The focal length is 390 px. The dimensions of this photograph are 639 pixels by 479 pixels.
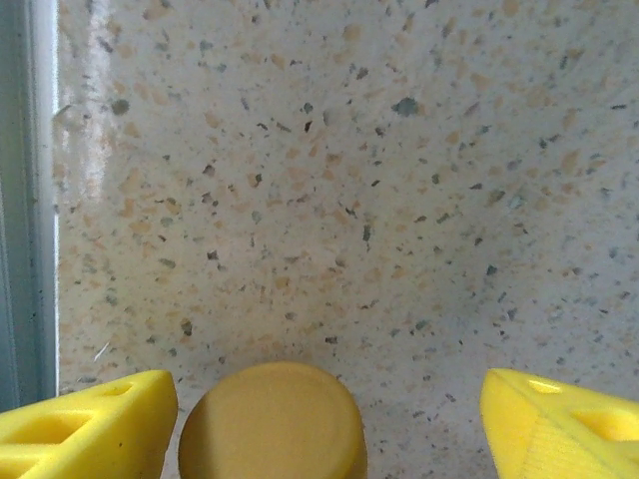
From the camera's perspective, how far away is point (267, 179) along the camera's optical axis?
80 millimetres

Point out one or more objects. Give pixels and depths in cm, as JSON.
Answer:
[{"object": "rail", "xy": [26, 201], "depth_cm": 7.8}]

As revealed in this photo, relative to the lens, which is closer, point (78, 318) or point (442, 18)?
point (442, 18)

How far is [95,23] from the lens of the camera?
64mm

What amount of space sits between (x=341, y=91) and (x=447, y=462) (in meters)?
0.136

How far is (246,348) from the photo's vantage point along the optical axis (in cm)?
10.3

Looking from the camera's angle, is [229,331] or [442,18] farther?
[229,331]

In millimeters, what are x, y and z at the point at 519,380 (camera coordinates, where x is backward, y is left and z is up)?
(-81, -41, -29)

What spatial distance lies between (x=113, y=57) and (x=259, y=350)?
0.074 meters

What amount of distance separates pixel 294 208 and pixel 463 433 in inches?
4.10

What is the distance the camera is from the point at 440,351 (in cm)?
11.2

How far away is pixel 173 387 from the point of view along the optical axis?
9.2 centimetres

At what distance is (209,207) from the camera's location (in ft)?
0.270

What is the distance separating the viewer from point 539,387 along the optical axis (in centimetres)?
7.8

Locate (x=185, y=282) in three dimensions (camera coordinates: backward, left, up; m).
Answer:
(-0.091, 0.032, -0.009)

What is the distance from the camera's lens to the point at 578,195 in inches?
3.55

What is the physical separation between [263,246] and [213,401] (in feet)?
0.123

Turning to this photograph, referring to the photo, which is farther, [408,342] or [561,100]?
[408,342]
